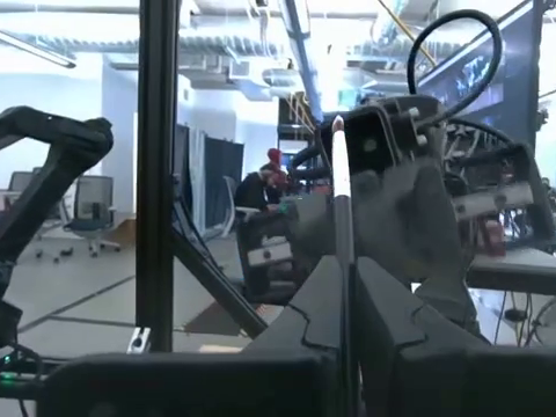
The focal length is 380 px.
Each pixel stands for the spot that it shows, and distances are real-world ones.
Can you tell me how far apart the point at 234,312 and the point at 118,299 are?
3123mm

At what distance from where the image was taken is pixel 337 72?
4.253m

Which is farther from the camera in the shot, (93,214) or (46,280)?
(93,214)

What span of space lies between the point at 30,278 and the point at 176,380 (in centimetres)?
437.2

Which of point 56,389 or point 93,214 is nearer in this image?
point 56,389

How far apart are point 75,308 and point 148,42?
10.173 feet

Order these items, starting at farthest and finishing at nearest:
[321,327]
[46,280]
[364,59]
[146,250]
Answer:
[364,59], [46,280], [146,250], [321,327]

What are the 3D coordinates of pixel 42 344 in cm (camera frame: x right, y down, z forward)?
(-144.2, 83.8, 241.3)

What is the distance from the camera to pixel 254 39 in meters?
4.271

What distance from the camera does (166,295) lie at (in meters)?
0.464

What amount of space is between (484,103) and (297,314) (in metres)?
0.893

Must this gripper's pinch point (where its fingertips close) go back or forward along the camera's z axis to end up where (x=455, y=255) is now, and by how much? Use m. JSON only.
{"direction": "forward", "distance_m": 0.076}

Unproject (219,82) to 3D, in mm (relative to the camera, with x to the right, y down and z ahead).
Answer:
(-706, -1544, 4693)

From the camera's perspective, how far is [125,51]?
446.6 centimetres

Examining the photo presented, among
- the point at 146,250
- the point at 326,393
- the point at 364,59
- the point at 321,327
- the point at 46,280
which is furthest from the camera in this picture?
the point at 364,59

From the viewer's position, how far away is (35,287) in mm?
3448

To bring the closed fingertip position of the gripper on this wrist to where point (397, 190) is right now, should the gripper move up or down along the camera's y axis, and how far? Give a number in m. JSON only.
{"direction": "up", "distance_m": 0.029}

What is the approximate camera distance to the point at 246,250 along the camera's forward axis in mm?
257

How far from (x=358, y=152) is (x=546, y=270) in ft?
2.246

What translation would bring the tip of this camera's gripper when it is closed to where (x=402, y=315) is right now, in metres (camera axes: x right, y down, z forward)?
(0.004, 0.001, -0.039)

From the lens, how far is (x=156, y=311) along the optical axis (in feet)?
1.513

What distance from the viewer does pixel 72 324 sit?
2707 mm

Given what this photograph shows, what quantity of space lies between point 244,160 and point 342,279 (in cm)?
465.9

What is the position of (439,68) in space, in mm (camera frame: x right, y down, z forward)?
(469, -405, 1053)

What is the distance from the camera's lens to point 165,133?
44.4 centimetres

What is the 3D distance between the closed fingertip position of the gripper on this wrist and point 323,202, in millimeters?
106

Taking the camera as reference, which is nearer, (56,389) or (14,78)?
(56,389)
